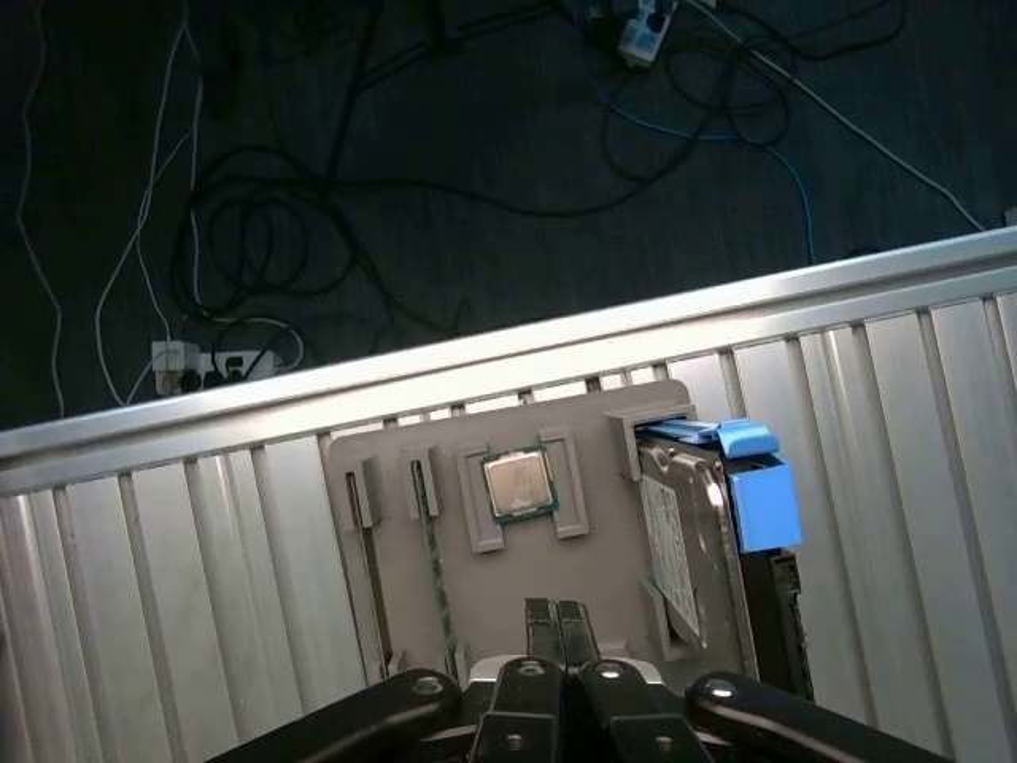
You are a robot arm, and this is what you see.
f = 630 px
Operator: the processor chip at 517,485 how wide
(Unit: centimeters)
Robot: about 3.4 cm
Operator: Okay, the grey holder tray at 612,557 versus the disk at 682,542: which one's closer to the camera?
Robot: the disk
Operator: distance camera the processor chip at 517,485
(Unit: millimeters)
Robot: about 346 mm
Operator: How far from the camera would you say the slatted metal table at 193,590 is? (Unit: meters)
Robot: about 0.363 m
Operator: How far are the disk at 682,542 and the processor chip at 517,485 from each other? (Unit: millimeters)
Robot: about 109 mm
